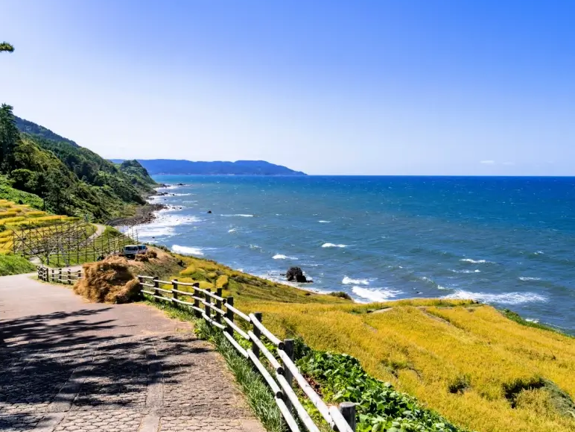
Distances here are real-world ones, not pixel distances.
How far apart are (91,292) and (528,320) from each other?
4166 centimetres

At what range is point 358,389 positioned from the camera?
9836mm

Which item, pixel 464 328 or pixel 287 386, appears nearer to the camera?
pixel 287 386

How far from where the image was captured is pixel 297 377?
23.0 ft

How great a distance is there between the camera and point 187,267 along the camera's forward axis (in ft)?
184

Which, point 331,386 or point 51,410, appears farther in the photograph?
point 331,386

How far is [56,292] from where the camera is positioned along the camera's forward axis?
28.1 m

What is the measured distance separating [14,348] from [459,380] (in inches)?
649

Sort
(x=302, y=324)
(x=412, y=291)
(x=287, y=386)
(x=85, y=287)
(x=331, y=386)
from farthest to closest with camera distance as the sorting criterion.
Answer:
(x=412, y=291) → (x=85, y=287) → (x=302, y=324) → (x=331, y=386) → (x=287, y=386)

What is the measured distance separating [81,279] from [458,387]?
20751 millimetres

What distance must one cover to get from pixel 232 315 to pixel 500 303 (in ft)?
157

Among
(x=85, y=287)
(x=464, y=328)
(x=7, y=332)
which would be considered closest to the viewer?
(x=7, y=332)

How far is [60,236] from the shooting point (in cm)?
6101

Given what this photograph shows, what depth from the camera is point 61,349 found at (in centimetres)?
1252

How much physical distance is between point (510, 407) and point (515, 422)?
2.68 metres

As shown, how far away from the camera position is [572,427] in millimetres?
14817

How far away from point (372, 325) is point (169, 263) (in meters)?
33.3

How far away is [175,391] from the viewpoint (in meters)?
9.08

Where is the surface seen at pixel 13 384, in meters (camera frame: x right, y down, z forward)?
(-5.83, 3.59, 9.42)

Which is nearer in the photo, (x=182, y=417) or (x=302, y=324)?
(x=182, y=417)

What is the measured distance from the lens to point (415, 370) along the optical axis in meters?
18.9

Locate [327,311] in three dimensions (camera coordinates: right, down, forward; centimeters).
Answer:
(292, 699, 3201)

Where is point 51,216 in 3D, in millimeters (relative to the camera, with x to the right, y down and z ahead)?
(-39605, 210, 74900)
